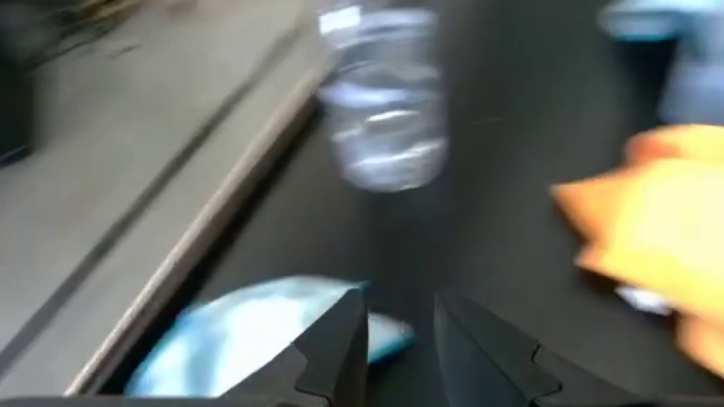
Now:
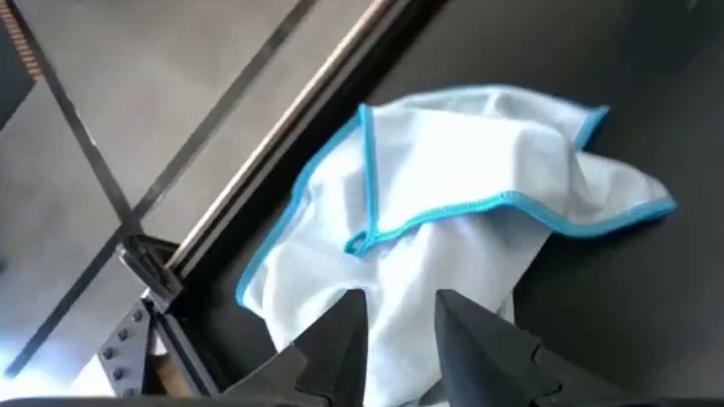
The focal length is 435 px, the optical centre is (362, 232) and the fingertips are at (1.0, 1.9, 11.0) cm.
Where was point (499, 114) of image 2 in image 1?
[298, 295]
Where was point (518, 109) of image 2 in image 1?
[306, 291]
